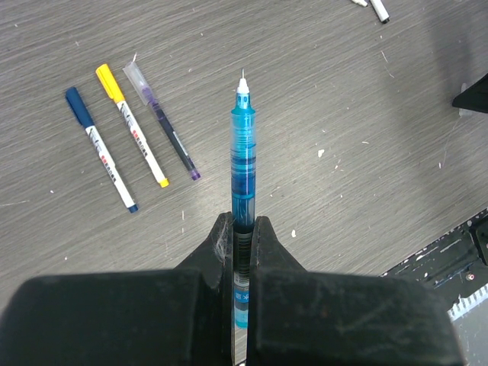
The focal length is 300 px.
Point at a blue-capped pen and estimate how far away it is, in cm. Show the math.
Location: (73, 98)
Edges: (68, 88), (133, 212)
Apparent span = sqrt((133 - 68)**2 + (212 - 88)**2) = 140 px
Physical span ~ 14.1 cm
Distance from the camera = focal length * physical span / apparent span = 300 * 14.1 / 140 = 30.2 cm
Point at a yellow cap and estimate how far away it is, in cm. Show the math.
Location: (104, 72)
Edges: (100, 66), (118, 101)
Apparent span = sqrt((118 - 100)**2 + (101 - 66)**2) = 39 px
Physical span ~ 3.9 cm
Distance from the camera = focal length * physical span / apparent span = 300 * 3.9 / 39 = 30.0 cm
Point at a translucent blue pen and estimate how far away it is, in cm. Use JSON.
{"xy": [242, 129], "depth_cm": 10.9}
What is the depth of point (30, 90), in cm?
29.8
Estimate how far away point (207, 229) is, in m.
0.350
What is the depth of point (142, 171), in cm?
32.8
